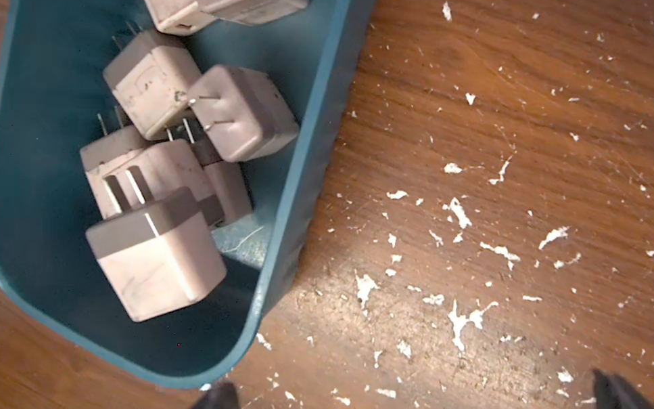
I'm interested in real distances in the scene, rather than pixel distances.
The vector from pixel x=524, y=300 to pixel x=299, y=335 has a length of 13.5 cm.
The difference in camera distance, pixel x=1, y=296 minus pixel x=245, y=273, is 7.9 cm.
Measured from the camera, pixel x=58, y=217 is 28.9 cm away.
Out of pixel x=524, y=300 and pixel x=299, y=335, the one further from the camera is pixel x=299, y=335.
A straight line from pixel x=1, y=296 to pixel x=267, y=397 would be 21.4 cm long.
Looking at pixel x=634, y=210 and pixel x=267, y=397, the one further back is pixel x=267, y=397.
The actual distance between pixel x=245, y=273 and pixel x=634, y=210 is close to 22.3 cm.
